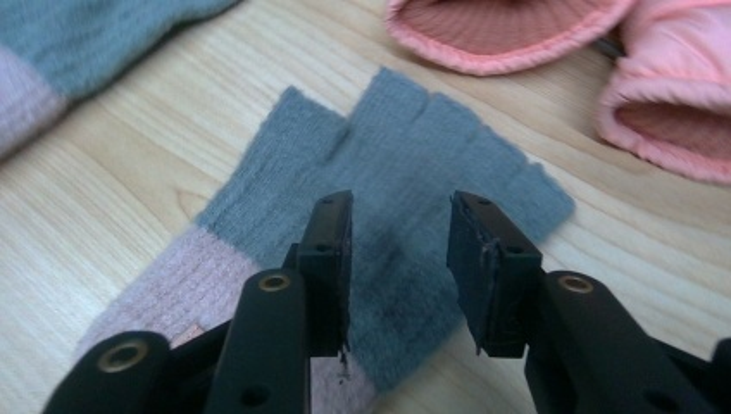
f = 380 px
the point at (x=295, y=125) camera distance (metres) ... 0.148
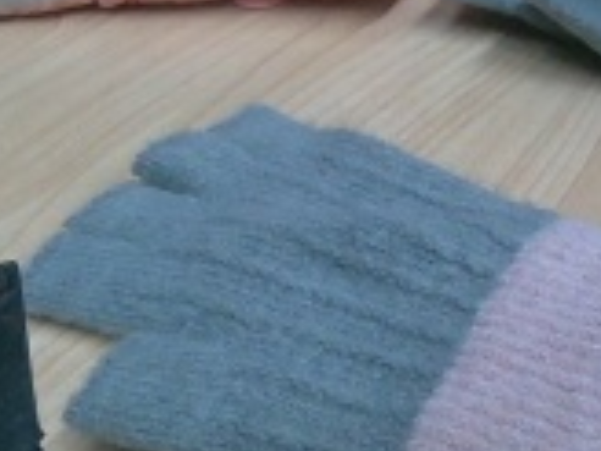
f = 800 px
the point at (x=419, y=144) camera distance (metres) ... 0.233
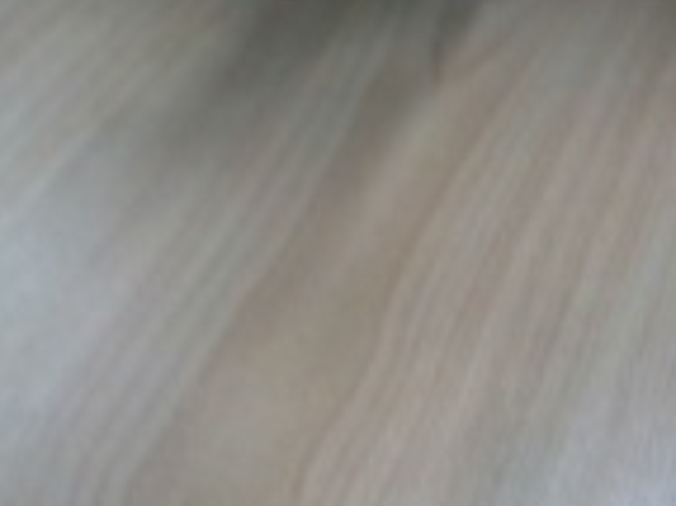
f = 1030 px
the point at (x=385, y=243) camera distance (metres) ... 0.184
